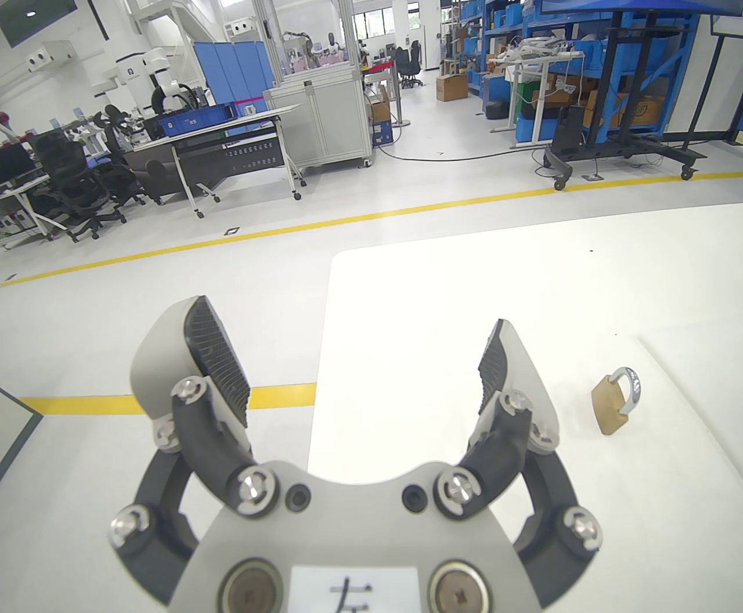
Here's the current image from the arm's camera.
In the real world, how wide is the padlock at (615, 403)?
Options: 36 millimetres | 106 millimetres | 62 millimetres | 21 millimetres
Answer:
36 millimetres
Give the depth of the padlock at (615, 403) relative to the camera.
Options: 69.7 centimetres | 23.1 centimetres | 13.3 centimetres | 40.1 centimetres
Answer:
23.1 centimetres
